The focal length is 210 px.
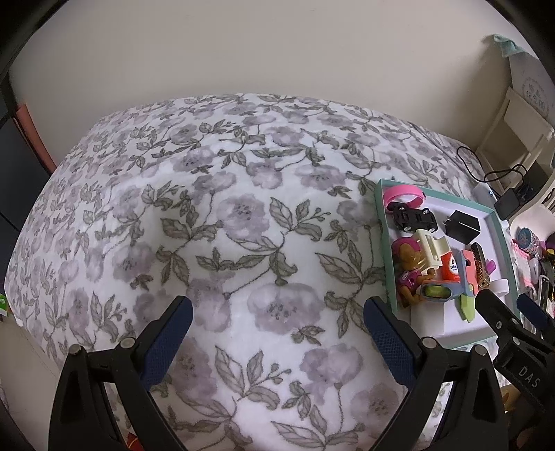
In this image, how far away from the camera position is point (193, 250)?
9.82 inches

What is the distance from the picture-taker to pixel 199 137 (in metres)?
0.366

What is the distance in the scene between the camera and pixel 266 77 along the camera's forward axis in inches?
16.90

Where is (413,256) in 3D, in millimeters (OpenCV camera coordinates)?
(153, 20, 202)

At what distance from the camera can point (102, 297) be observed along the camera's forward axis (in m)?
0.212

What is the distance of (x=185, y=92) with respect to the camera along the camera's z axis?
1.551 ft

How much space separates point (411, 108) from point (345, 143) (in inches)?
12.38

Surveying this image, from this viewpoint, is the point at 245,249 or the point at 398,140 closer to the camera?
the point at 245,249

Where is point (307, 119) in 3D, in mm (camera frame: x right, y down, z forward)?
(64, -248, 391)

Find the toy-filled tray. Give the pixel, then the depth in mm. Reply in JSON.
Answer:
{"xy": [386, 243], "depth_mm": 231}

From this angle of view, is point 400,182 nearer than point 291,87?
Yes

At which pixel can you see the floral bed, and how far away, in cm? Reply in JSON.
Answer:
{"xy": [208, 208], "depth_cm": 28.1}

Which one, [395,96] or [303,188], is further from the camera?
[395,96]

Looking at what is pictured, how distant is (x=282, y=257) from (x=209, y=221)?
0.354 ft

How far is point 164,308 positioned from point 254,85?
541 mm

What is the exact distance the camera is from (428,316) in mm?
179

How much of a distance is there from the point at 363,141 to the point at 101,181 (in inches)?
21.13

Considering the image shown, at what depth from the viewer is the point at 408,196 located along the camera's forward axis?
11.26 inches

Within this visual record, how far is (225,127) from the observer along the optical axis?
0.380m
